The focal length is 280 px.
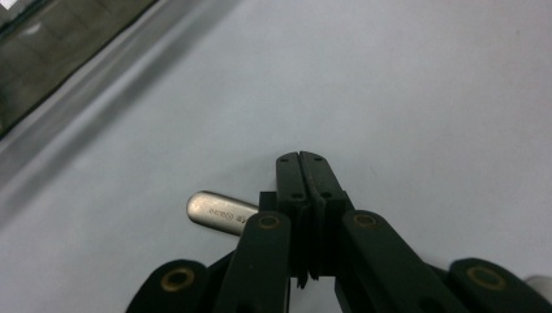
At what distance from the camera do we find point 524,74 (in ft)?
0.393

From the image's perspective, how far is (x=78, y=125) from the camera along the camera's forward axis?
0.109m

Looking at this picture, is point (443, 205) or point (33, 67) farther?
point (443, 205)

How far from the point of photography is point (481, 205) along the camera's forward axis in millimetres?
113

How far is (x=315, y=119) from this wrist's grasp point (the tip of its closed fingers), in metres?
0.023

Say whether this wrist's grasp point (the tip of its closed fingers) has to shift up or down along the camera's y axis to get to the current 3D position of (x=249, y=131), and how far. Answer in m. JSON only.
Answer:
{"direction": "up", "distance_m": 0.018}

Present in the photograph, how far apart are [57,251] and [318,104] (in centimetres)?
11.3

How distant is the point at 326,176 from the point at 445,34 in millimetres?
90

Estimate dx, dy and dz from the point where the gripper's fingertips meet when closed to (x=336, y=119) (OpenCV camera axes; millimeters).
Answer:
(15, -23, 1)

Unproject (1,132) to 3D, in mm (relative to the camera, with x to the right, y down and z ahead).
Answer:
(-98, -9, 101)

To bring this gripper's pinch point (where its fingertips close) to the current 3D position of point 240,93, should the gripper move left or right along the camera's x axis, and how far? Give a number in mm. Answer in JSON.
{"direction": "left", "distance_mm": 24}

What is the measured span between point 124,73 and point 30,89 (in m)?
0.030

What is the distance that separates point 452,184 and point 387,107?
0.041 meters

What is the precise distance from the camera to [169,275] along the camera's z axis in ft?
0.180

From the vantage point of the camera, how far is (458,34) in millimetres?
120

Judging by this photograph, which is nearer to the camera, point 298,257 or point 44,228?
point 298,257

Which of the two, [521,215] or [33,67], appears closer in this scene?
[33,67]

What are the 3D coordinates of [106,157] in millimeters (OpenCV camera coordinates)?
(-65, 0, 108)

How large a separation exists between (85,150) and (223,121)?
0.054m

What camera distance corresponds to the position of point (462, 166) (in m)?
0.115

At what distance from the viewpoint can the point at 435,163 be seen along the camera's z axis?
0.375ft

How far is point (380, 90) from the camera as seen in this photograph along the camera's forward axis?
0.116 metres

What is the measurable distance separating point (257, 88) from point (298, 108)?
0.019m

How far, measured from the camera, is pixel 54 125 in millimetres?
108

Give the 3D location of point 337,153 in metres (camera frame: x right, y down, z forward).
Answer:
(0.025, -0.001, 0.113)
